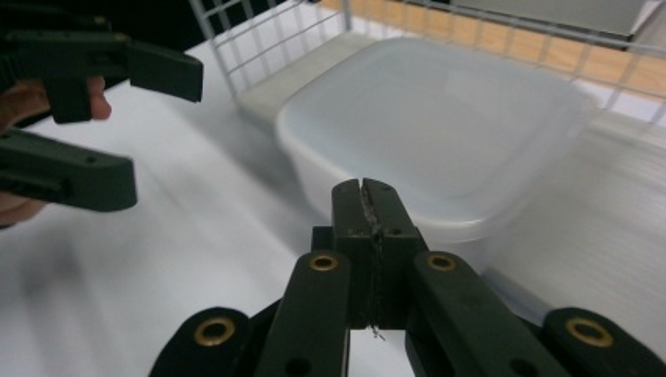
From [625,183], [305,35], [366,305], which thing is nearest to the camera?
[366,305]

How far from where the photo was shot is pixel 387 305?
0.079 meters

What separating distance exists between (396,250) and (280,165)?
0.668 feet

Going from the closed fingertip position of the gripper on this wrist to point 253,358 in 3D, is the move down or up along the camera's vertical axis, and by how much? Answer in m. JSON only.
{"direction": "down", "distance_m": 0.023}

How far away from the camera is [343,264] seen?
7.1 centimetres

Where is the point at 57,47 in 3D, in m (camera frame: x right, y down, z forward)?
(-0.133, -0.068, 0.164)

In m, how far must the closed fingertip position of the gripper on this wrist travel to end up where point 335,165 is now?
0.047

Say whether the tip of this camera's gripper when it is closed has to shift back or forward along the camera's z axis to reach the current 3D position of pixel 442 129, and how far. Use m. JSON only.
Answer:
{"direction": "forward", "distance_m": 0.054}

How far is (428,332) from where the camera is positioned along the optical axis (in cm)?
6.8

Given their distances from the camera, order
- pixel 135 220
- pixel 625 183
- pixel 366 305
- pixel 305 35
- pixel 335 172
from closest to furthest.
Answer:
pixel 366 305 < pixel 335 172 < pixel 625 183 < pixel 135 220 < pixel 305 35

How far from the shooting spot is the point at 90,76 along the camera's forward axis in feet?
0.579

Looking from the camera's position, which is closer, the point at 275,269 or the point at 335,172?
the point at 335,172

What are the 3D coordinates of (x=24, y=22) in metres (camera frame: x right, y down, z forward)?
(-0.152, -0.082, 0.168)

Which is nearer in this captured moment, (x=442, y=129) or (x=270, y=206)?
(x=442, y=129)

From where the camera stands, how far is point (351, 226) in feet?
0.269

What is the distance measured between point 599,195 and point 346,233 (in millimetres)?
181

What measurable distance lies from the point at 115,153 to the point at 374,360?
0.295 meters

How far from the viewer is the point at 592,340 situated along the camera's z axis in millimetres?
55

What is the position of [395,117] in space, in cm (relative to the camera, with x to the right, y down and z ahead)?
(3.2, -3.6, 17.5)

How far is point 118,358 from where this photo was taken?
0.190 metres

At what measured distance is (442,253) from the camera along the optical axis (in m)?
0.075

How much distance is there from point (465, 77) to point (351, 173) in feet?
0.302

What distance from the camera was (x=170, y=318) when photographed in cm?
20.1

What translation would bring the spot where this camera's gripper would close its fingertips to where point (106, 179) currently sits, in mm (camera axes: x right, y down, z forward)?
(-89, -9, 8)

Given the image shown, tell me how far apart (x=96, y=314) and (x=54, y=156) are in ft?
0.463

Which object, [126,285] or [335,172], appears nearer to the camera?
[335,172]

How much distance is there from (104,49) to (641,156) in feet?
0.999
